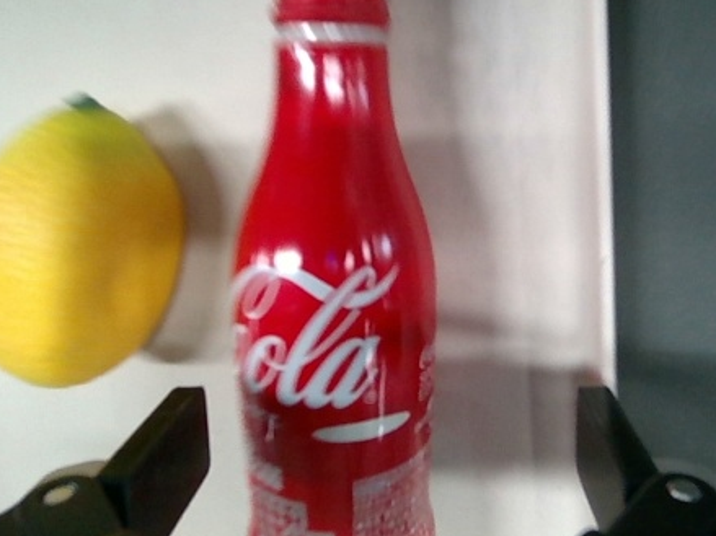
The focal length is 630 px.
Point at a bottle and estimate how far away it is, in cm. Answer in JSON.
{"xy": [336, 276], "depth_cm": 13.5}
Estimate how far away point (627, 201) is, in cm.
17.2
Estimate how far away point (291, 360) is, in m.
0.137
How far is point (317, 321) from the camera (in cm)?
13.5
